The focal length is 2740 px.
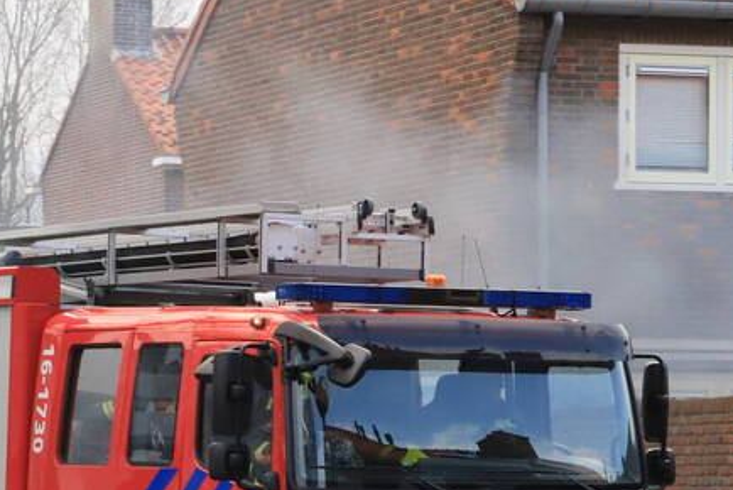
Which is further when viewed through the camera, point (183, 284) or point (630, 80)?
point (630, 80)

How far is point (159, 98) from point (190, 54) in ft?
40.6

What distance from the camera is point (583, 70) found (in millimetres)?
24802

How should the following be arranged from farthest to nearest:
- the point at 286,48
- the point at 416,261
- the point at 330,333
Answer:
the point at 286,48, the point at 416,261, the point at 330,333

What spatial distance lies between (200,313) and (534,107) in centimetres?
1151

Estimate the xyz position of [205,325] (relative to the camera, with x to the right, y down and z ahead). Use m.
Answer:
(-0.79, 0.40, 13.52)

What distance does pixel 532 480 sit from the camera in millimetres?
13240

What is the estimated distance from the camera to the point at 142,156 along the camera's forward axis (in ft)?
143

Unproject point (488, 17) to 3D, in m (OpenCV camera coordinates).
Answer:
(1.13, -2.09, 25.26)

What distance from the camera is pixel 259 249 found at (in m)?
14.7

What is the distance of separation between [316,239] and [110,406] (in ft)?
5.34

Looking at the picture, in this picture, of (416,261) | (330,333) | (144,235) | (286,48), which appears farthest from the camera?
(286,48)

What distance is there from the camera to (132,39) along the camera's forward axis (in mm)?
47978

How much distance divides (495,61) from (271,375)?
12.4m

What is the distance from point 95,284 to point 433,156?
11.4m

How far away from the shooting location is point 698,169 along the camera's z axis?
25.1 meters

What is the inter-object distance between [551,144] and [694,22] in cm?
177

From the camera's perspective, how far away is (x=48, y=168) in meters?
49.7

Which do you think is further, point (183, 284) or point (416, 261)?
point (416, 261)

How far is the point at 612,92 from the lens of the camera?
24.8m

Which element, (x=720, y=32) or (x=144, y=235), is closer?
(x=144, y=235)

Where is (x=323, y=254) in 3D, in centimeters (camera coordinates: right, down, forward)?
(-24, 5, 1503)

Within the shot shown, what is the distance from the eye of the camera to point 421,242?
52.0 feet
